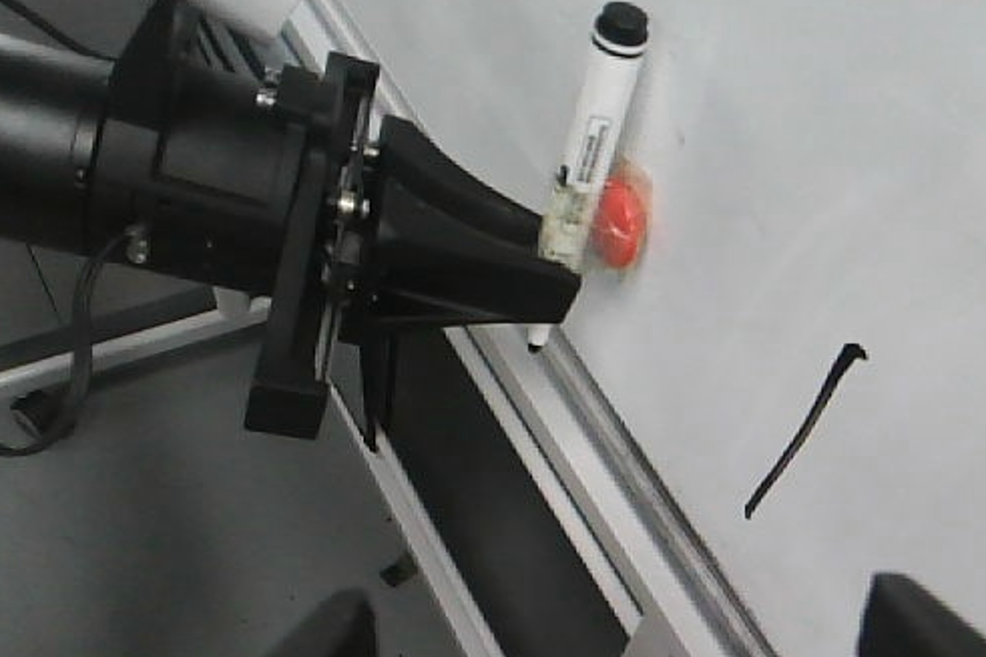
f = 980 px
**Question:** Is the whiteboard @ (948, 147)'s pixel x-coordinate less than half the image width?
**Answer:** no

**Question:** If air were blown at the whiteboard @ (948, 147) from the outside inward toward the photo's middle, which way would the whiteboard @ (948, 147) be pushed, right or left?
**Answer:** left

